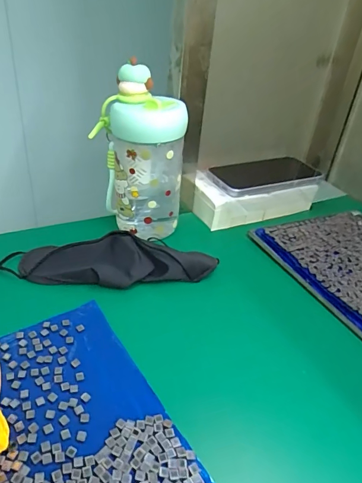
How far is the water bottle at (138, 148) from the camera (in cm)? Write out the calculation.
Endpoints: (142, 64), (125, 231)
Real span ≈ 20.2 cm
Span in the image = √((142 - 125)² + (231 - 64)²) = 168 px
Focal length ≈ 370 px
Depth = focal length · real span / span in the image = 370 · 20.2 / 168 = 44.5 cm
